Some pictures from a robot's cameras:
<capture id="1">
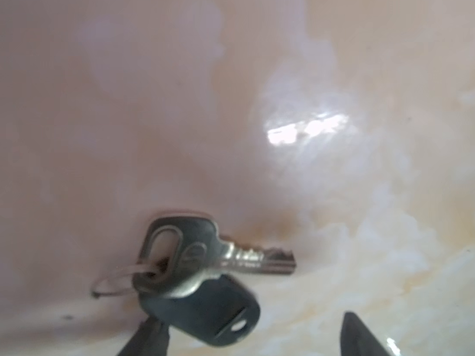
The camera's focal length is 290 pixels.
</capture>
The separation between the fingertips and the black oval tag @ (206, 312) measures 15 millimetres.
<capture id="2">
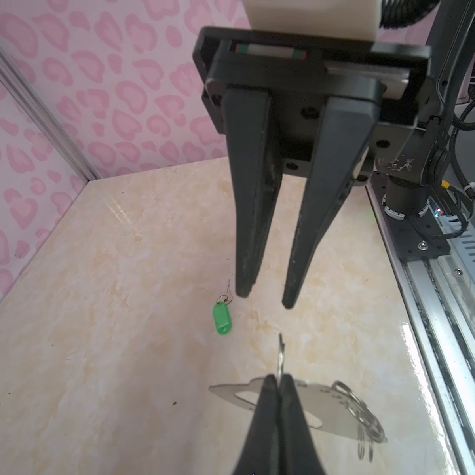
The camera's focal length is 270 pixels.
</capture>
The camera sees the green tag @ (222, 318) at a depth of 386 millimetres.
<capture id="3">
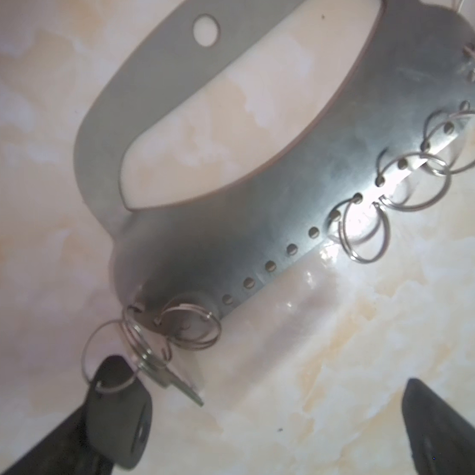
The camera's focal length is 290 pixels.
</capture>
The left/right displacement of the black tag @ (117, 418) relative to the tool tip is 44 millimetres to the left.
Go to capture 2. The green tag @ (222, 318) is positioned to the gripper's left.
